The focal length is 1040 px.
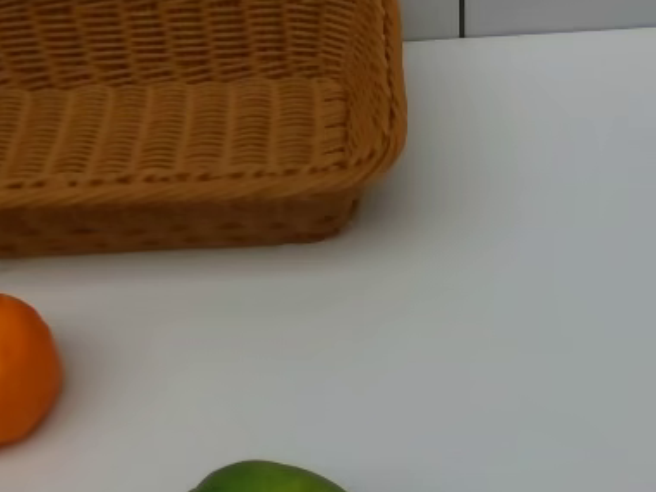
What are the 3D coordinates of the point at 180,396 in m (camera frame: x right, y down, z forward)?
(-0.069, 0.070, 0.489)

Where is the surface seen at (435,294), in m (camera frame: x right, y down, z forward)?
(0.054, 0.024, 0.523)

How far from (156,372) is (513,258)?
190 mm

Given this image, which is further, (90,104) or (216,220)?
(90,104)

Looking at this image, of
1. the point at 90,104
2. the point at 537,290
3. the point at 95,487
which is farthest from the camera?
the point at 90,104

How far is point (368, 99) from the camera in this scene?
580 millimetres

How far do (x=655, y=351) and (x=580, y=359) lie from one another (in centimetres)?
3.6

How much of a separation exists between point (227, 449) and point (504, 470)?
0.124m

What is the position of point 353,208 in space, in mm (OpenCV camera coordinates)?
(13, -20, 542)

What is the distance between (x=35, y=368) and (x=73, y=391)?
3.8cm

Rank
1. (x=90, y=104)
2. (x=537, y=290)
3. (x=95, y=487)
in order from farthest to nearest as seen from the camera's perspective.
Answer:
(x=90, y=104) → (x=537, y=290) → (x=95, y=487)

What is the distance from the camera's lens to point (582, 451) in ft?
1.458

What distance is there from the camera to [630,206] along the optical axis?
1.830 feet

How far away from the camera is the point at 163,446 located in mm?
468

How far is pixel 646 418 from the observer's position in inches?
17.85

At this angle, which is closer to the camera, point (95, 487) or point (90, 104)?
point (95, 487)

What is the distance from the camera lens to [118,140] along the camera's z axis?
2.044 ft

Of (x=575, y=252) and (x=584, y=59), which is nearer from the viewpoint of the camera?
(x=575, y=252)

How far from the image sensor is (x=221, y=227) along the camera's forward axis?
537mm

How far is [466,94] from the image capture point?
2.119 ft

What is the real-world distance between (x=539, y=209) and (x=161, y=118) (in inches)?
9.22

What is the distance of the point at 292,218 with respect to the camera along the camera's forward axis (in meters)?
0.532

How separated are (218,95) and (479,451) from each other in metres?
0.304
